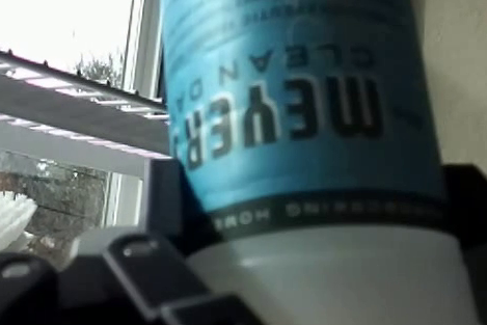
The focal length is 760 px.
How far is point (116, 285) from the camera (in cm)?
11.7
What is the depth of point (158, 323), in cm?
9.9
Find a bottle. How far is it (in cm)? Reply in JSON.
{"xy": [297, 91], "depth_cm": 14.2}
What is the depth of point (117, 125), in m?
0.538
